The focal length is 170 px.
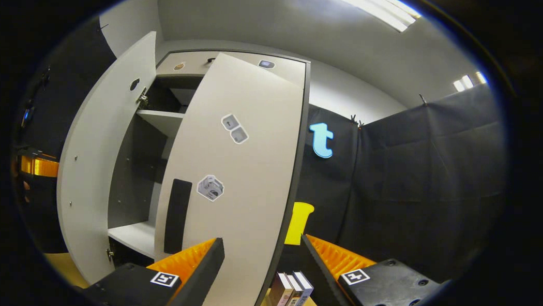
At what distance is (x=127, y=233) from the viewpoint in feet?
1.000

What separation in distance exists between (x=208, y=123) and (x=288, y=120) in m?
0.181

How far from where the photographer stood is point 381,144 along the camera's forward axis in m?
0.926

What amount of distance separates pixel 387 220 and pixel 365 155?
0.519 meters

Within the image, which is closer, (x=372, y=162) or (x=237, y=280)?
(x=237, y=280)

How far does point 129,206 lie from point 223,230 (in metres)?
0.415

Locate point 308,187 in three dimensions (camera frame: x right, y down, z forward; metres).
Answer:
(0.222, 0.226, 0.945)

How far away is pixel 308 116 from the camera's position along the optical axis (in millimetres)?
1093

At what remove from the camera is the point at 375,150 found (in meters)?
0.962

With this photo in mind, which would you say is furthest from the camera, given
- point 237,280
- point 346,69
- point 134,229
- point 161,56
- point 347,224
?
point 346,69

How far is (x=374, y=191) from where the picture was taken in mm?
839

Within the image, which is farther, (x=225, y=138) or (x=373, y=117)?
(x=373, y=117)

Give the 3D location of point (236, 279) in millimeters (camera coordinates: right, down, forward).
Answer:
(-71, 310, 253)

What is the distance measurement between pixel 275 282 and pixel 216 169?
56.6 centimetres

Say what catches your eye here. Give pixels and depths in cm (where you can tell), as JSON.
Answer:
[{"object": "dark handle", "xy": [177, 216]}, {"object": "cabinet", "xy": [144, 181], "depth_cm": 48.1}, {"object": "shelf", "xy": [162, 119], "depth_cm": 43.2}]

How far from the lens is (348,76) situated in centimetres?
176.6

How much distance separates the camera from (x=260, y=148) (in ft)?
1.123

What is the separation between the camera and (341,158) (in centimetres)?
104.7
